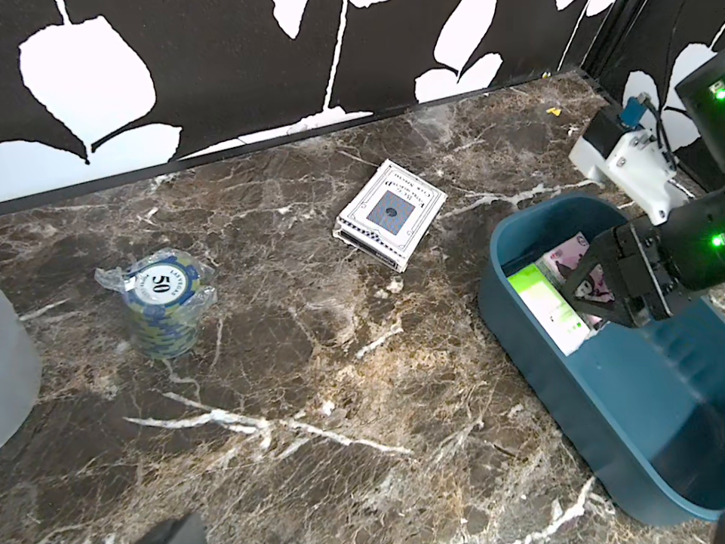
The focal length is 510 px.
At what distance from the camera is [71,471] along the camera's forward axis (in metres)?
0.316

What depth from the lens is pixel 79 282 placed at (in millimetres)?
381

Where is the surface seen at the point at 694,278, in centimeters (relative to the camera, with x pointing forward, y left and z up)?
(30.3, -22.3, -0.4)

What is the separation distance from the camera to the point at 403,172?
0.469 m

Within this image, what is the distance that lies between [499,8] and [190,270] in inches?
17.51

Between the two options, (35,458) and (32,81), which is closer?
(35,458)

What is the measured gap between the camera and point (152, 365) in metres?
0.355

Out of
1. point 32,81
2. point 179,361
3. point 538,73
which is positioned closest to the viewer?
point 179,361

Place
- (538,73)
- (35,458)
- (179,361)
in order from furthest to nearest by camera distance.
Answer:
(538,73), (179,361), (35,458)

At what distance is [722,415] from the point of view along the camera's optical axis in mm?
377

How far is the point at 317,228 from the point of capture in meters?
0.440

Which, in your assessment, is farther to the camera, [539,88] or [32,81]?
[539,88]

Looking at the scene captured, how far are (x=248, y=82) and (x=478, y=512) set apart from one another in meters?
0.376

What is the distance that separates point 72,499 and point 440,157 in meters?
0.386

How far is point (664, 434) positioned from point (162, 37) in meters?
0.479

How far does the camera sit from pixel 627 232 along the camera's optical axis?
32.8 centimetres

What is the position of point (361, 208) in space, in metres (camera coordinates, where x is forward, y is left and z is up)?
(0.433, -0.004, 0.050)

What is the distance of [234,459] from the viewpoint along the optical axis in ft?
1.077

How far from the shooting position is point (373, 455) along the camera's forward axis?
33.9 cm

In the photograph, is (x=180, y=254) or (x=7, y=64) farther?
(x=7, y=64)

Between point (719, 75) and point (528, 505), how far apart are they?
0.276 m

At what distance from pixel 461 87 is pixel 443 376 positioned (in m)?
0.391

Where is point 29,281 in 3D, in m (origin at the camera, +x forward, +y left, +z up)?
(0.376, 0.203, -0.004)
